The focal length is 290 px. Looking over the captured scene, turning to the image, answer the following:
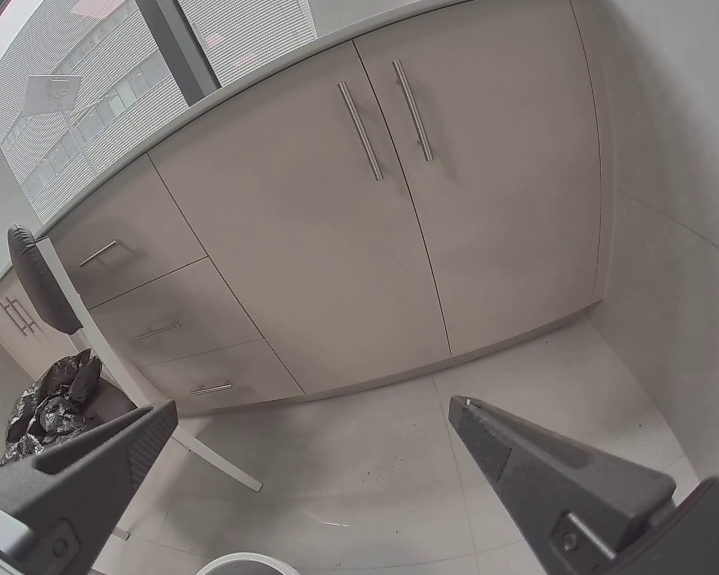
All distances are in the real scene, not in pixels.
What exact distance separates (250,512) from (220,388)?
1.103ft

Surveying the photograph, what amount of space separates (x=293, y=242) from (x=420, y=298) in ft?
0.873

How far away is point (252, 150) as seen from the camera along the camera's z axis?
38.8 cm

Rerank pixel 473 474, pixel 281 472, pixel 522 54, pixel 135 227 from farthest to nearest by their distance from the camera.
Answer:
pixel 281 472
pixel 473 474
pixel 135 227
pixel 522 54

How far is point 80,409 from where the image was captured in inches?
15.21

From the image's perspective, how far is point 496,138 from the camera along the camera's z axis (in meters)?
0.403

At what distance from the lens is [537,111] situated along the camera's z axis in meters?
0.379

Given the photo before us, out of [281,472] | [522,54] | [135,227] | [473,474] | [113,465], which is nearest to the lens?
[113,465]

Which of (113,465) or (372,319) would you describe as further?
(372,319)

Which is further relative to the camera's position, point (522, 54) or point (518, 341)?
point (518, 341)

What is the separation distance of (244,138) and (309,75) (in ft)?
0.442

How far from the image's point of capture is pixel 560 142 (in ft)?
1.335

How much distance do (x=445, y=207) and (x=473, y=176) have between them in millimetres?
68

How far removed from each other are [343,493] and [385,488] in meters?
0.098

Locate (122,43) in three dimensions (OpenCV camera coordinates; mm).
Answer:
(-737, -789, 531)

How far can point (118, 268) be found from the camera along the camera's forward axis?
48.4 cm

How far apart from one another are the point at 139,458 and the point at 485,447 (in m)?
0.097

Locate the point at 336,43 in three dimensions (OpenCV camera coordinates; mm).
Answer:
(-18, -329, 314)

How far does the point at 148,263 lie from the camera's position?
0.485 m

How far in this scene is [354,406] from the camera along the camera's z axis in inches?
31.40

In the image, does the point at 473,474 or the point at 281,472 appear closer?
the point at 473,474

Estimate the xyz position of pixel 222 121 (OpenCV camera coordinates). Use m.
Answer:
(-0.199, -0.249, 0.356)

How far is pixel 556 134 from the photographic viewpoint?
1.309ft
